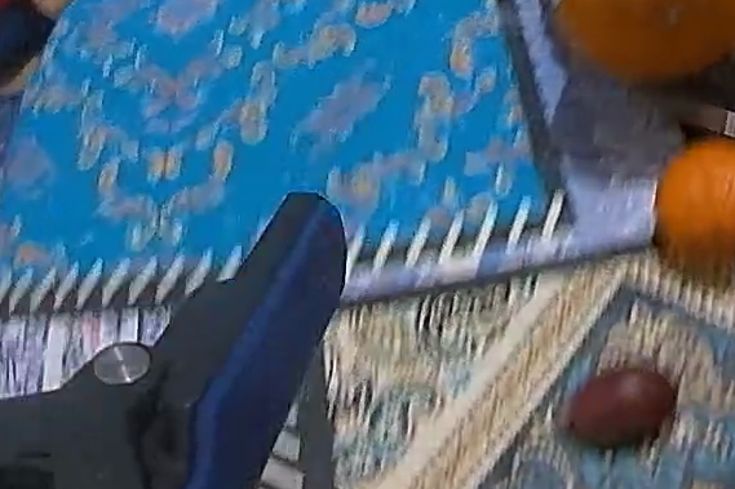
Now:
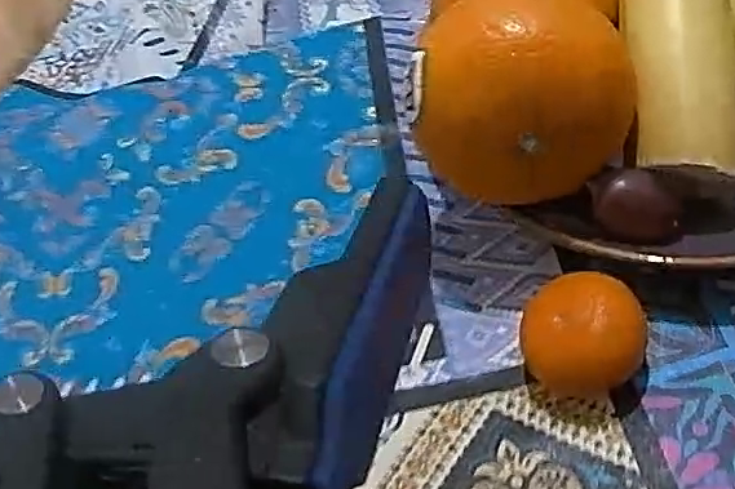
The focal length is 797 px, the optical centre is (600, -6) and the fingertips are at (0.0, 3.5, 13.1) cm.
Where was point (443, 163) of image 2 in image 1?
[589, 35]
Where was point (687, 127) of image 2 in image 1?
out of view
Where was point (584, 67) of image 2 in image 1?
out of view
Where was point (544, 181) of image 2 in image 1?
[679, 58]
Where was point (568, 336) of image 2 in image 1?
[701, 204]
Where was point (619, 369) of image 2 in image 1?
out of view
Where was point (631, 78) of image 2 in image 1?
out of view
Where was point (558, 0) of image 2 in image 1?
out of view
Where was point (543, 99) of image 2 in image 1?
out of view
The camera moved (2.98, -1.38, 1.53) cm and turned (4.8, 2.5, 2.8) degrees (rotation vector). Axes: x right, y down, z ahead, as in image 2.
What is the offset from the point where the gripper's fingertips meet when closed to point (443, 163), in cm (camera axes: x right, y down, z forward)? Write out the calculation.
Same point in image 1: (589, 35)
Lens distortion: small
Corrected for the turn = (589, 35) rotated by (-4.8, -2.5, -2.8) degrees = (558, 104)
Parallax in x = 558 - 443 = 115 px
Pixels from centre = 558 - 600 = -42 px
Depth = (focal length × move right - pixels from centre × move ahead) / parallax = (797 × 2.98 - (-42) × 1.53) / 115 = (2375.06 - (-64.26)) / 115 = 2439.32 / 115 = 21.2 cm
Right of the camera ≈ -4.3 cm
Down from the camera ≈ 4.6 cm
Offset = (right, down, depth) - fingertips = (-4.3, 4.6, 21.2) - (0.0, 3.5, 13.1) = (-4.3, 1.1, 8.1) cm
Between the fingers? no
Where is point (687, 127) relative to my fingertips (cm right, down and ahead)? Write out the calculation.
Same point in image 1: out of view, so can't triangulate
Depth by eye ≈ 21.9 cm
Right of the camera = (x - centre x) × depth / focal length = (687 - 600) × 21.9 / 797 = 2.4 cm
Down from the camera = (y - centre y) × depth / focal length = (127 - (-6)) × 21.9 / 797 = 3.7 cm
Offset = (right, down, depth) - fingertips = (2.4, 3.7, 21.9) - (0.0, 3.5, 13.1) = (2.4, 0.2, 8.8) cm
Between the fingers? no
